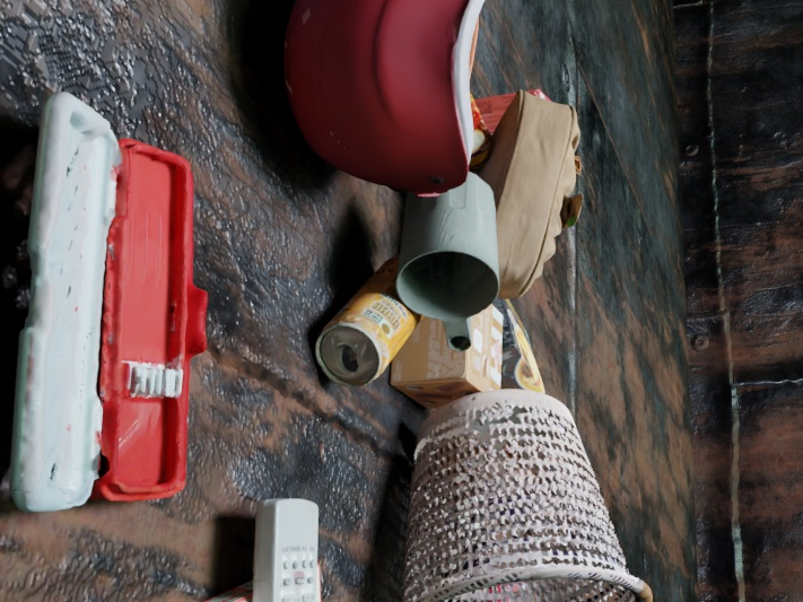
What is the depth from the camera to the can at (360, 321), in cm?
86.7
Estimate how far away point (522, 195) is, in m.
0.979
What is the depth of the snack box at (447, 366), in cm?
98.5
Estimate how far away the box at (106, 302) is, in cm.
55.0
